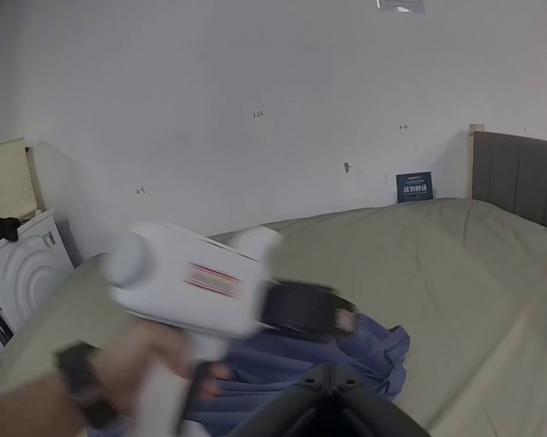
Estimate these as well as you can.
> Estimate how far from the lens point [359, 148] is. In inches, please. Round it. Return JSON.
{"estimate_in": 42}
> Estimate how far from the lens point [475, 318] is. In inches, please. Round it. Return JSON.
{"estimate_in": 14}
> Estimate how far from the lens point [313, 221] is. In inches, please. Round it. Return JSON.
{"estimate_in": 40}
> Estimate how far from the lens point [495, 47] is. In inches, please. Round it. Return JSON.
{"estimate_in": 31}
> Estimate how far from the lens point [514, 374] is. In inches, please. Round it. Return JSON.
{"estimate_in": 9}
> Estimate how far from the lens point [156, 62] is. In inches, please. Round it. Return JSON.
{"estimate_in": 41}
